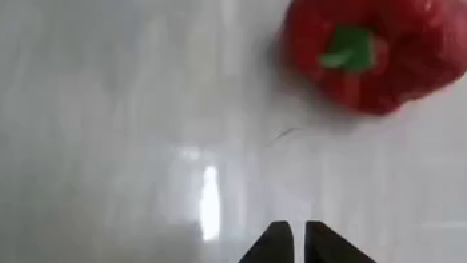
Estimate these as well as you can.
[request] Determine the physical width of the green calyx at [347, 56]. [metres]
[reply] I'd put it at 0.017 metres.
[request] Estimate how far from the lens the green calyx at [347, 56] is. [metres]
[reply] Approximately 0.172 metres.
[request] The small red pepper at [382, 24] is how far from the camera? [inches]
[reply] The depth is 6.3 inches.
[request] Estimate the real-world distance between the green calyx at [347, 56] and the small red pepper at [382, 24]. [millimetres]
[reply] My estimate is 18 millimetres.
